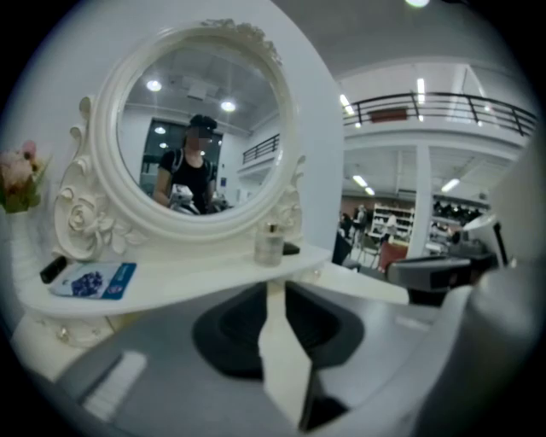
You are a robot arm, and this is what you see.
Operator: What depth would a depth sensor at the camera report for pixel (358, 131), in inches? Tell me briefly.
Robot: Pixel (358, 131) appears at a camera distance of 82.3 inches.
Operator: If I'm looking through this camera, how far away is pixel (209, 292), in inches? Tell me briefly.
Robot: Along the camera's viewing axis, pixel (209, 292) is 6.8 inches out.
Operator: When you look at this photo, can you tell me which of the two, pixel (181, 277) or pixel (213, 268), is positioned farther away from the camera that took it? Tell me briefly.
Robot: Between pixel (181, 277) and pixel (213, 268), the more distant from the lens is pixel (213, 268).
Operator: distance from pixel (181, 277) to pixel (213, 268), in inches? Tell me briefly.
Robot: The 3D distance between pixel (181, 277) and pixel (213, 268) comes to 2.6 inches.
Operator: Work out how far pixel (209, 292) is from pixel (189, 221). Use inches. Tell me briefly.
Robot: The vector from pixel (209, 292) to pixel (189, 221) has a length of 5.7 inches.
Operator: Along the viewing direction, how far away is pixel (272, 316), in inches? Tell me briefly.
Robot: Pixel (272, 316) lies at roughly 9.2 inches from the camera.
